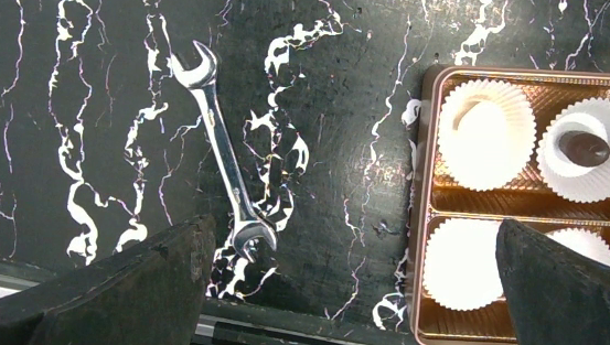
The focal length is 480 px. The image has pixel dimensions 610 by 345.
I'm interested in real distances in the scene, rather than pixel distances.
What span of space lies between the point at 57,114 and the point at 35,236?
0.105m

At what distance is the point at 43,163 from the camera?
0.393 meters

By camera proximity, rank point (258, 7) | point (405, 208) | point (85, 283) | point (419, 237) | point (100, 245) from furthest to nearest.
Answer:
point (100, 245) > point (405, 208) > point (258, 7) > point (419, 237) > point (85, 283)

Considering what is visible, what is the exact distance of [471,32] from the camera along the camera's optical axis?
331 mm

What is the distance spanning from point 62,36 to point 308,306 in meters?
0.279

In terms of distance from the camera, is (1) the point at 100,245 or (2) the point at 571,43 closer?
(2) the point at 571,43

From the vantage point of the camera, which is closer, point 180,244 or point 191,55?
point 180,244

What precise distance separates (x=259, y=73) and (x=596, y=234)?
27.5cm

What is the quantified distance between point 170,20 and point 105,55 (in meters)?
0.056

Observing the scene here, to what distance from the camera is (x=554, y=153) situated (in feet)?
1.049

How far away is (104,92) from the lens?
1.222 feet

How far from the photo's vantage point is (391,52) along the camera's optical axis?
0.342 metres

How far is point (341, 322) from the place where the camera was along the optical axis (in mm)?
405

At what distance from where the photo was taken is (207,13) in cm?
34.9

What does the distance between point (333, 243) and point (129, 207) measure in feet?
0.539

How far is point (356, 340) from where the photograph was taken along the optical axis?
1.341 ft

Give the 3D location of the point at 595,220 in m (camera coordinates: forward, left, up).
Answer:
(0.312, -0.203, -0.034)

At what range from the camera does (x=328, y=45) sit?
1.134ft

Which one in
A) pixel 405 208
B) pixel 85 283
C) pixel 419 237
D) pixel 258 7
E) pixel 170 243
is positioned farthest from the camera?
pixel 405 208

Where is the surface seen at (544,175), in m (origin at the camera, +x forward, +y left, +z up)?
(0.320, -0.169, -0.002)

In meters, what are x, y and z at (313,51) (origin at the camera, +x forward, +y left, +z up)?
(0.348, -0.007, 0.088)

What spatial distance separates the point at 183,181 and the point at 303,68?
0.129m
